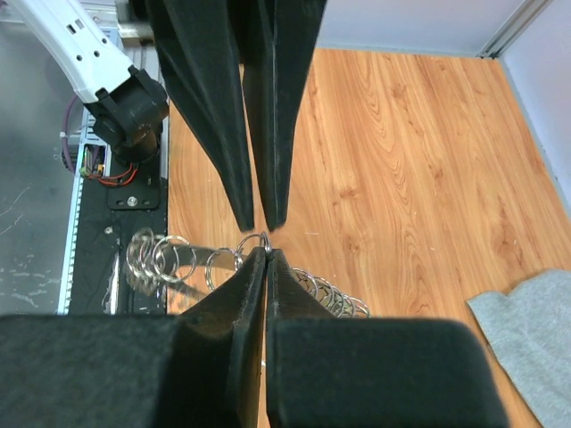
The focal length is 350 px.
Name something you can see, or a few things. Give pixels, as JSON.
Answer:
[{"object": "keyring", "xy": [169, 259]}]

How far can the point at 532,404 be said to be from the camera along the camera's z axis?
0.48 metres

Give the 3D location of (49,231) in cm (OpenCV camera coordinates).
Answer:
(-31.4, 2.6, 46.2)

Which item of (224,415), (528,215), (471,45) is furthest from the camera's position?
(471,45)

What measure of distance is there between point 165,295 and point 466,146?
592mm

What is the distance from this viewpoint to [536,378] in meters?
0.49

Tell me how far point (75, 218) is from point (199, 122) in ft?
1.38

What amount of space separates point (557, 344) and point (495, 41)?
25.84 inches

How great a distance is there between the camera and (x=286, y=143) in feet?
0.40

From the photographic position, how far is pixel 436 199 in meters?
0.60

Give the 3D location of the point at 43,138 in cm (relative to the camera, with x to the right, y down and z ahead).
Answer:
(-35.9, -10.9, 51.4)

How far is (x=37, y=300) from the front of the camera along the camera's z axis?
42.8 centimetres

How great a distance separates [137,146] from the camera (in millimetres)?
469

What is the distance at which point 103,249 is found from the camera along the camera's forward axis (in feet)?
1.53

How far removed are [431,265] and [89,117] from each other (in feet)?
1.92

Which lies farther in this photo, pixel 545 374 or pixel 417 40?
pixel 417 40

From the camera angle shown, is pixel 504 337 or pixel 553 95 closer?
pixel 504 337

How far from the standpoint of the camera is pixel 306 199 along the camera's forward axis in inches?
21.78
